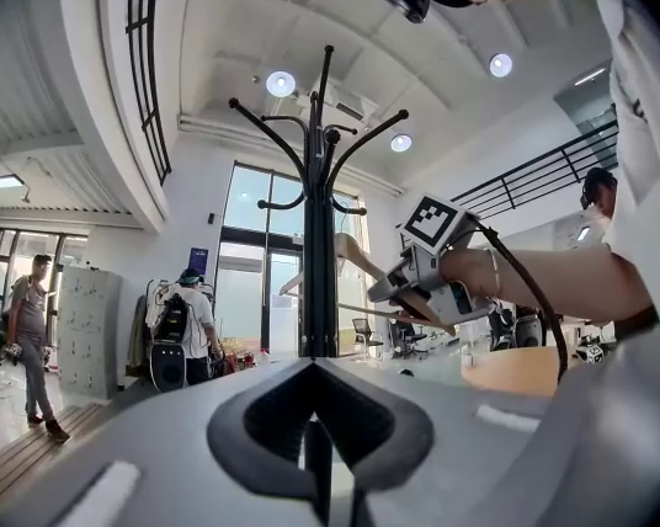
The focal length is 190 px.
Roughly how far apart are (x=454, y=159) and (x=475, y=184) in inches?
38.02

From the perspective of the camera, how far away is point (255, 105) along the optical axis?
3463mm

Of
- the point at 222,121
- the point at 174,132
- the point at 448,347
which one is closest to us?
the point at 174,132

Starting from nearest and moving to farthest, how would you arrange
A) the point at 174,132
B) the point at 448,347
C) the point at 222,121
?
the point at 174,132 < the point at 222,121 < the point at 448,347

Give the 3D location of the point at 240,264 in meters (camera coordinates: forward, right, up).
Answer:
(3.229, -1.664, -0.012)

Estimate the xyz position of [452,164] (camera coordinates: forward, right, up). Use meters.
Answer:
(4.043, 3.173, 2.503)

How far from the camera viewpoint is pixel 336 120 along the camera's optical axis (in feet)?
11.39

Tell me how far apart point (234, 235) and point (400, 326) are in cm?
417.8

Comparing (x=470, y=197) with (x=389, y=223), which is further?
(x=389, y=223)

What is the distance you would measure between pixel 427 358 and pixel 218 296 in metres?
4.58

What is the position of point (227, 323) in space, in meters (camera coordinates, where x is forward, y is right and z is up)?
(2.838, -1.760, -1.046)

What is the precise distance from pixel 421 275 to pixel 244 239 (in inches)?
143.52

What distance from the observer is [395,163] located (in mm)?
5475

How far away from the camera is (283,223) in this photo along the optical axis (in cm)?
390.1

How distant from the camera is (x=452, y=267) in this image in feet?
0.66

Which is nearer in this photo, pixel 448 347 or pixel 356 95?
pixel 356 95

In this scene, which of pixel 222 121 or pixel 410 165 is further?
pixel 410 165

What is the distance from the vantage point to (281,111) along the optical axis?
141.77 inches

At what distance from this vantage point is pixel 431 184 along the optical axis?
453.5 centimetres

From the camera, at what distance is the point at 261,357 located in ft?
8.65

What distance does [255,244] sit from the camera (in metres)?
3.47

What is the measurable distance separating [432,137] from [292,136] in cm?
385.8

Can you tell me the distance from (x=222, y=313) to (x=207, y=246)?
1188 millimetres
